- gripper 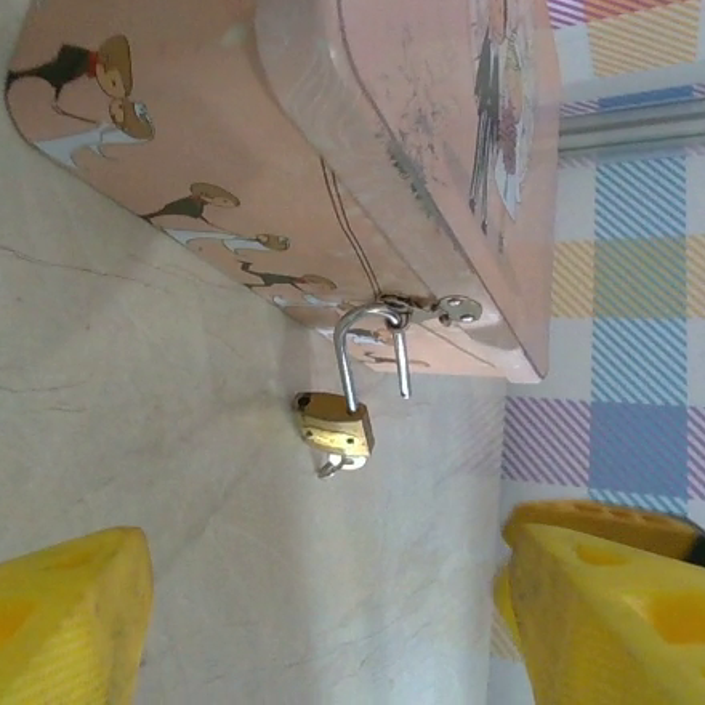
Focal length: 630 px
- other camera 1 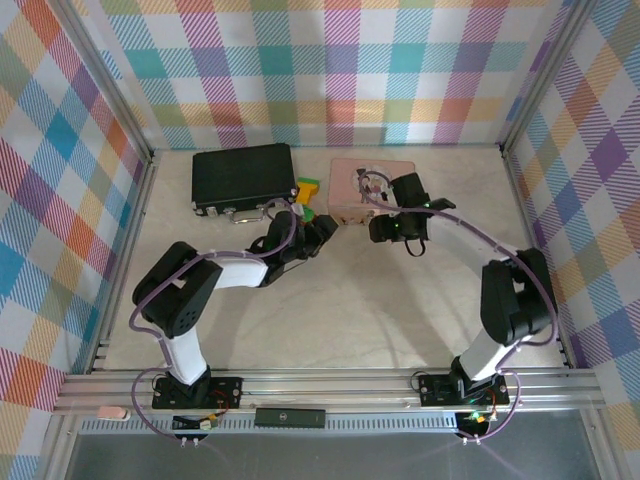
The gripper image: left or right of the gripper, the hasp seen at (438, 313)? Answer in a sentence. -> The hasp seen at (438, 313) is positioned to the gripper's right.
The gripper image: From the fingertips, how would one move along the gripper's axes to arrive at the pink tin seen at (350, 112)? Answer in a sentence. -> Along the gripper's own axes, the pink tin seen at (350, 112) is offset from the fingertips by 0.2 inches to the right, 2.2 inches up and 2.0 inches forward.
